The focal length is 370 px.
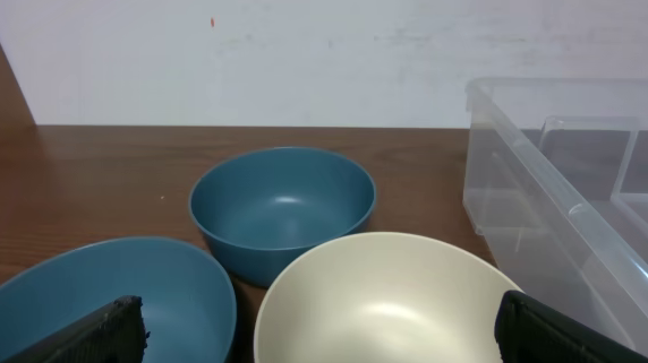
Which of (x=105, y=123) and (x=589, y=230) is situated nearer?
(x=589, y=230)

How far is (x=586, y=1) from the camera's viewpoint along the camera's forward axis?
50.9 centimetres

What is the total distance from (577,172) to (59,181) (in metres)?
0.63

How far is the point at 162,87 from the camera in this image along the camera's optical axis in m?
0.59

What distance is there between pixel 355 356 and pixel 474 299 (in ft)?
0.30

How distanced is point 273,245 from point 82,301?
16.5cm

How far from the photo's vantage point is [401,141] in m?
0.57

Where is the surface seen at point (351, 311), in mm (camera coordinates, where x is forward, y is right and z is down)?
(281, 21, 100)

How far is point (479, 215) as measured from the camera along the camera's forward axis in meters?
0.37

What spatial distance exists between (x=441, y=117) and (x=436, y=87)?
0.165 feet

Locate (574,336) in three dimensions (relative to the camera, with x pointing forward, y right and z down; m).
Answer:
(0.070, 0.047, 0.029)

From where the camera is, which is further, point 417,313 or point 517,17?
point 517,17

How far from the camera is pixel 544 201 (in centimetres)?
23.0

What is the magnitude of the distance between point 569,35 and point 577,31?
11 millimetres

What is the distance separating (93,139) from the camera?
58.2 cm

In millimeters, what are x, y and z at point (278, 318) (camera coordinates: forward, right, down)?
(231, -29, 87)

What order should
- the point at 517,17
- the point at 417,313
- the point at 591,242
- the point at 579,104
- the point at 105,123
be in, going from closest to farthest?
the point at 591,242
the point at 417,313
the point at 579,104
the point at 517,17
the point at 105,123

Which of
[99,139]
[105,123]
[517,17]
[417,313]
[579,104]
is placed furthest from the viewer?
[105,123]

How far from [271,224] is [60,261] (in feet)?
0.63

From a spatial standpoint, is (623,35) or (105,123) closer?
(623,35)

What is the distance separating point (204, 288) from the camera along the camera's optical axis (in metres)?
0.27

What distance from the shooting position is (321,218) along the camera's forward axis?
397 mm

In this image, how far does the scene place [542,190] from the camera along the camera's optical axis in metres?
0.23
